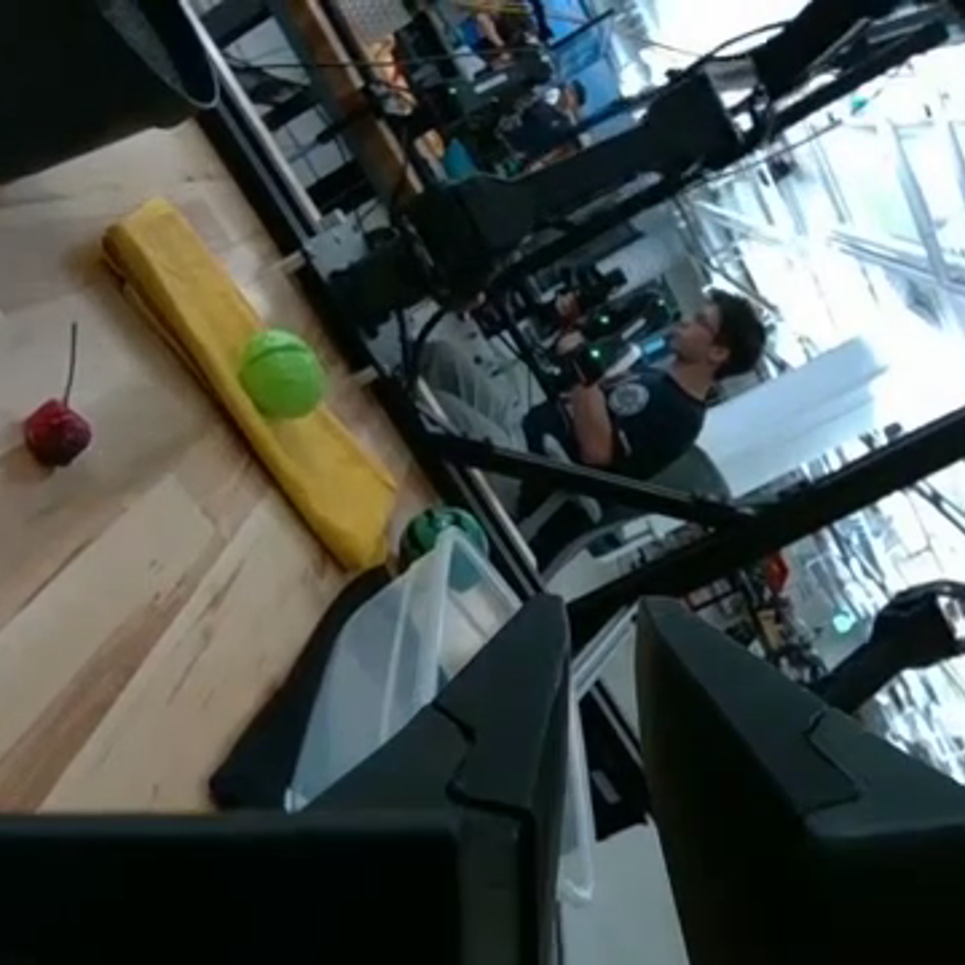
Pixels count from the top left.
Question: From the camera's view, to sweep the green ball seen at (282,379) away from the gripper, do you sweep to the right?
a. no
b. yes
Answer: a

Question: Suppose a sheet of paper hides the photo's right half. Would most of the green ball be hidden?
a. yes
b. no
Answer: b

